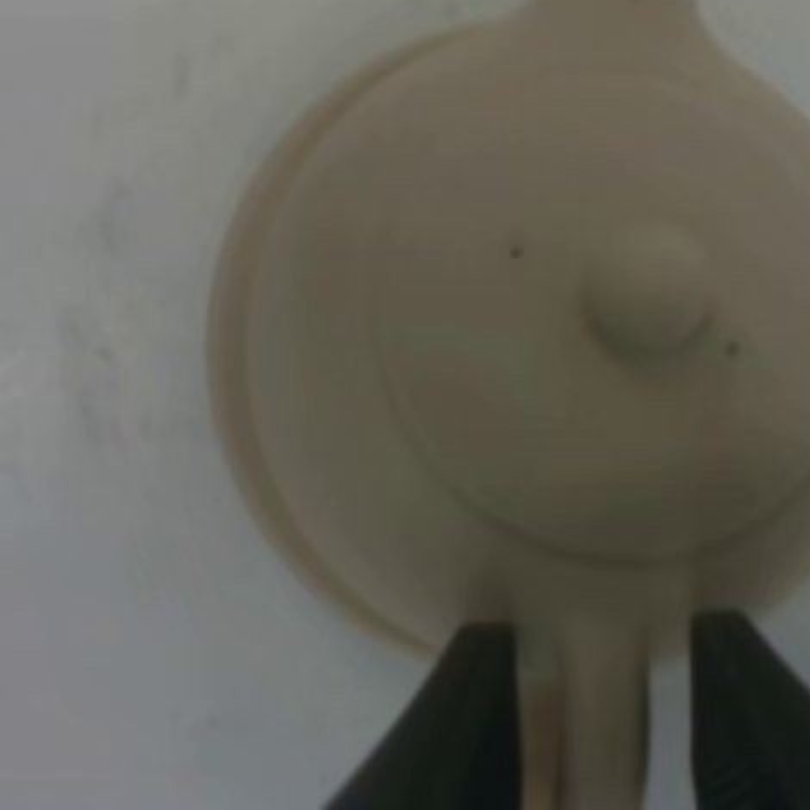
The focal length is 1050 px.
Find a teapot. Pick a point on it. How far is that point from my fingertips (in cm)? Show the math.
Where the fingertips would meet: at (577, 658), depth: about 12.0 cm
Teapot: at (588, 326), depth: about 15.2 cm
Forward = object depth - fingertip depth = 15.2 - 12.0 = 3.2 cm
Right of the fingertips: about 0.2 cm
Down from the fingertips: about -4.0 cm
Total distance = sqrt(forward^2 + right^2 + down^2) = sqrt(3.2^2 + 0.2^2 + (-4.0)^2) = 5.1 cm
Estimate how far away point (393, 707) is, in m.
0.180
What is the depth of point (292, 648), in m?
0.177
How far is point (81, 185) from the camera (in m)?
0.175
